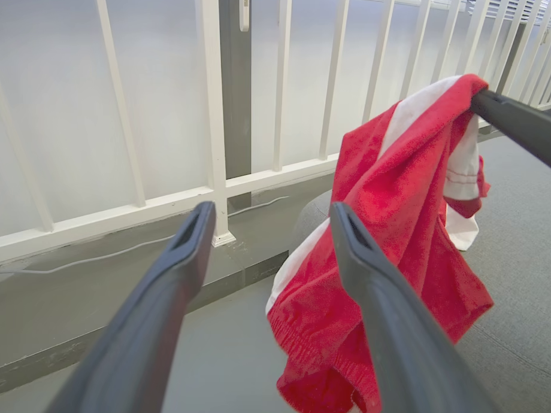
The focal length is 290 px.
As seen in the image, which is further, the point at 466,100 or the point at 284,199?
the point at 284,199

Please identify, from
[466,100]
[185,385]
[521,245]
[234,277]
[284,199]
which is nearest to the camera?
[466,100]

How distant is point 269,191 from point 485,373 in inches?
35.78

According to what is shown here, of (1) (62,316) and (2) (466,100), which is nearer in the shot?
(2) (466,100)

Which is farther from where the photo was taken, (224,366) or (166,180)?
(166,180)

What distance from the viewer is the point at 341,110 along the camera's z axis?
107.0cm

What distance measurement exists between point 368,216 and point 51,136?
863mm

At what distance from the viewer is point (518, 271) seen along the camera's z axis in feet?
1.49

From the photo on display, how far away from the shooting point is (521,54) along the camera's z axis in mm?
1325

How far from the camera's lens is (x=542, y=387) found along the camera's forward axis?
0.35m

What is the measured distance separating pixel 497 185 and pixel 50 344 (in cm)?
102.2

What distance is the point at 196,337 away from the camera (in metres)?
0.71

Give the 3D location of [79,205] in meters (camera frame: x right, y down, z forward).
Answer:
(-0.581, -0.004, 0.835)

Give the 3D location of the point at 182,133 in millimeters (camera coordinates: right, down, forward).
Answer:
(-286, -228, 882)

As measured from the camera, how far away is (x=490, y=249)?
19.31 inches

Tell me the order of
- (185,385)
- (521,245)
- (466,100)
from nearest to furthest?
(466,100) < (521,245) < (185,385)

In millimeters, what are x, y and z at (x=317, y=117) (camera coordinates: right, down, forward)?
(152, -323, 1051)

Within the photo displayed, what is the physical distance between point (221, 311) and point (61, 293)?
40.4cm

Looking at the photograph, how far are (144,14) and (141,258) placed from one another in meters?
0.66

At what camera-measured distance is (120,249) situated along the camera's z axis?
848 mm

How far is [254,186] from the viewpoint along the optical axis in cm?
88.5

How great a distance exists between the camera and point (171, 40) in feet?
2.44

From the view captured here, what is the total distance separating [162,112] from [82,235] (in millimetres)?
404
